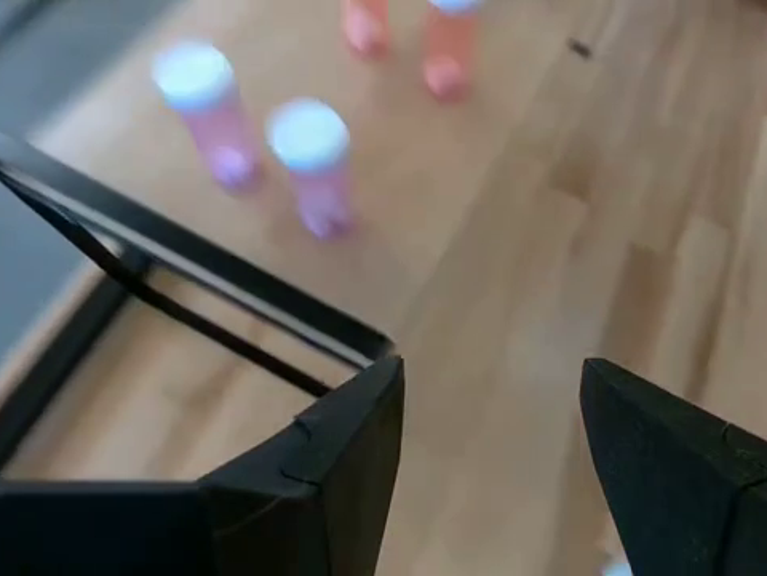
A speaker who always confuses left and right asks for 'the right one' of the orange bottle at (449, 42) and the white cap at (309, 133) in this picture. Which do they actually want, the white cap at (309, 133) or the orange bottle at (449, 42)? the white cap
To swap the orange bottle at (449, 42) and the white cap at (309, 133), which way should someone at the camera slide the orange bottle at (449, 42), left or right? left
Would the pink bottle at (194, 79) be on the right or left hand side of a person looking over the camera's shoulder? left
A vertical line starts at the photo's centre and slides sideways. To cross the pink bottle at (194, 79) before reaching a side edge, which way should it slide, left or right? left
Measuring distance in pixels from the image's bottom edge, which of the white cap at (309, 133) or the orange bottle at (449, 42) is farther? the orange bottle
